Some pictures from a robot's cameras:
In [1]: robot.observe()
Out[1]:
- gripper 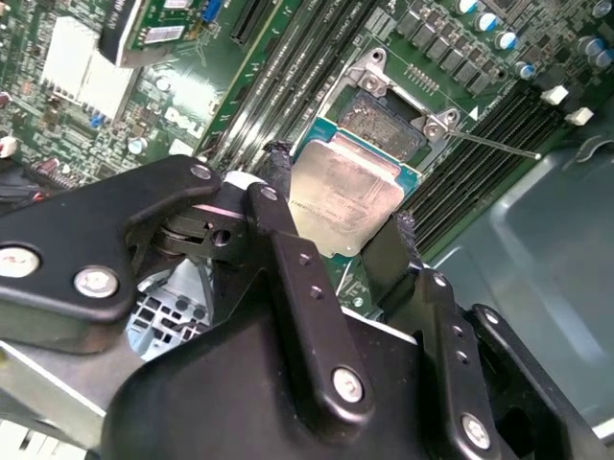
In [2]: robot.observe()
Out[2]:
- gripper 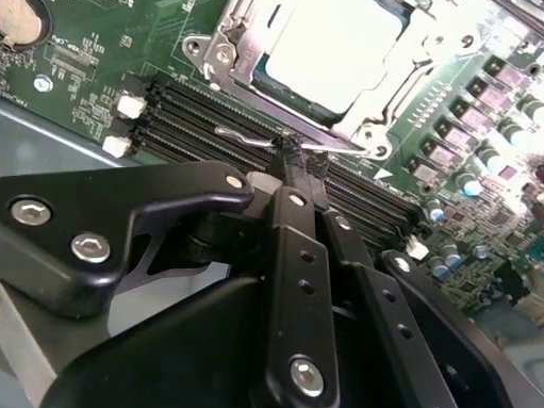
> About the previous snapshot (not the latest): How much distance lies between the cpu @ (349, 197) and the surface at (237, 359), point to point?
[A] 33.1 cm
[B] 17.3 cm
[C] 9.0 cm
C
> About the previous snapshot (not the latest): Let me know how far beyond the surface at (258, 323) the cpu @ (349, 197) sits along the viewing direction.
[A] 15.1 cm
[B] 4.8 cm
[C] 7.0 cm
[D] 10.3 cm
C
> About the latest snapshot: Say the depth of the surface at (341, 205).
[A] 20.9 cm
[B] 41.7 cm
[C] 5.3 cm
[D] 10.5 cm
A
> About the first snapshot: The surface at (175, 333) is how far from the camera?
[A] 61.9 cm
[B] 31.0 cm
B
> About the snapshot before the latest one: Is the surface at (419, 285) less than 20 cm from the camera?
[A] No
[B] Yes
B
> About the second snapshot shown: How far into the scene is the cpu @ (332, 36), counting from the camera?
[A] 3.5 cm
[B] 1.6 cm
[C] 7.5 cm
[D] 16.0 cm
D
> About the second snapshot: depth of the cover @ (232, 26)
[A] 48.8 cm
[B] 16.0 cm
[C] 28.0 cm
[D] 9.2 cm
B
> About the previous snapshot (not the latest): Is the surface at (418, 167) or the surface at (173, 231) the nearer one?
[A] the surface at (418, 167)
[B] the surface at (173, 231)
B
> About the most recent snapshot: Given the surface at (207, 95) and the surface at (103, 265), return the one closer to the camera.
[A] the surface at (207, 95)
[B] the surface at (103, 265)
B
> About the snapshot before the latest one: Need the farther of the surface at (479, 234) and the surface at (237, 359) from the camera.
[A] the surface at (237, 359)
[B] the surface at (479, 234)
B
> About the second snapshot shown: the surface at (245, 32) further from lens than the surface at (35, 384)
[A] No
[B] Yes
B
